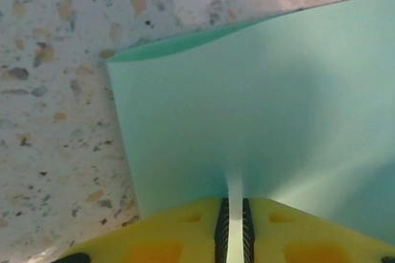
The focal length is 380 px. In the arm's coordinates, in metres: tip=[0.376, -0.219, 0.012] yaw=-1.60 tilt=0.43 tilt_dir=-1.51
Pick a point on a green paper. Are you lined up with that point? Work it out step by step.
Green paper: at (307, 106)
Where the gripper would land: (232, 210)
Offset right in the image ≈ 0.019 m
Offset up in the image ≈ 0.026 m
Image right, in the arm's axes = (cos(yaw), sin(yaw)) = (cos(-1.60), sin(-1.60)) = (-0.029, -1.000)
Image up, in the arm's axes = (-sin(yaw), cos(yaw)) = (1.000, -0.029)
Move = offset right * image right + offset up * image up = 0.019 * (-0.029, -1.000) + 0.026 * (1.000, -0.029) = (0.025, -0.020) m
New position = tip + move = (0.376, -0.219) + (0.025, -0.020) = (0.401, -0.239) m
Distance to move = sqrt(0.025^2 + (-0.020)^2) = 0.032 m
Lined up (within 0.02 m)? 0.032 >= 0.02, so no
